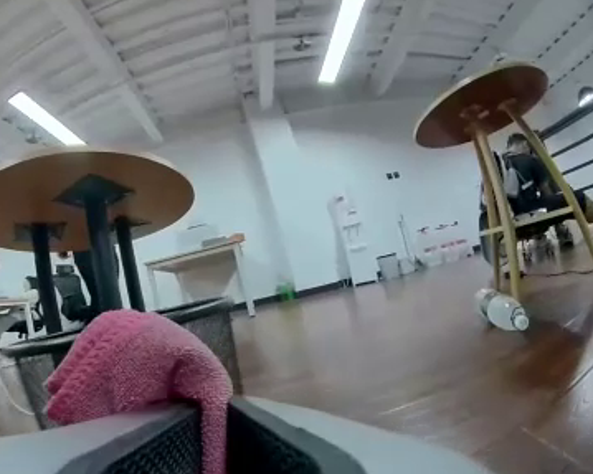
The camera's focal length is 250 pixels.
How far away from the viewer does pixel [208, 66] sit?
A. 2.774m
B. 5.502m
A
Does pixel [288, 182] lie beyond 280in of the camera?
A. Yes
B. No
B
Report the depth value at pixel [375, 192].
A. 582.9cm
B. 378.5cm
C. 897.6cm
B
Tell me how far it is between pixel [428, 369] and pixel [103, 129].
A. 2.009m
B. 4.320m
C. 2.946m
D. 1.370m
B
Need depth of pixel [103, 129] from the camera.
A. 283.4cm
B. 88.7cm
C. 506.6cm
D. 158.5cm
A
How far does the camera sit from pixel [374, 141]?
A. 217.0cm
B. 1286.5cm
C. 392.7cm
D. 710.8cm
C
